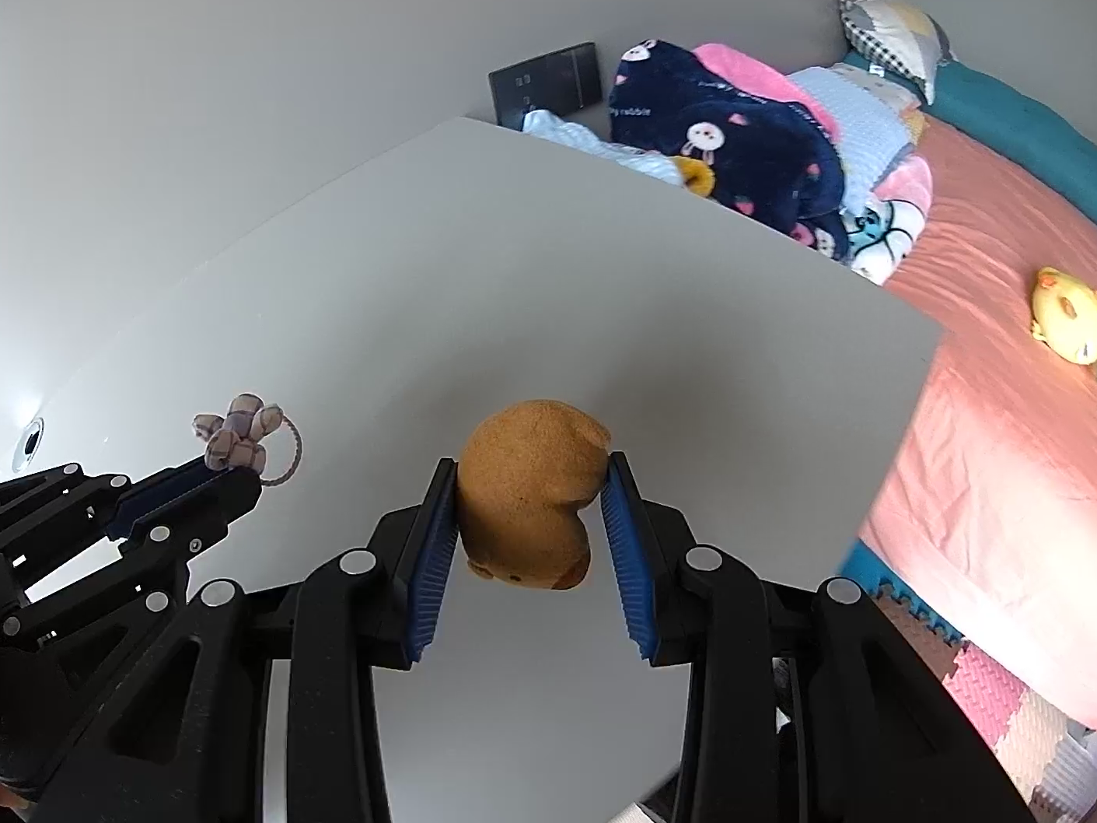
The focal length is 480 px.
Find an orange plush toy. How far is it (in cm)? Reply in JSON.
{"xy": [532, 464], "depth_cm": 10.3}
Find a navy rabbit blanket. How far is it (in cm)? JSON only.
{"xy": [773, 159], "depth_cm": 41.3}
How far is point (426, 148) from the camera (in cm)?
43.9
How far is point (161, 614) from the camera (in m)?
0.08
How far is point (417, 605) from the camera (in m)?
0.07
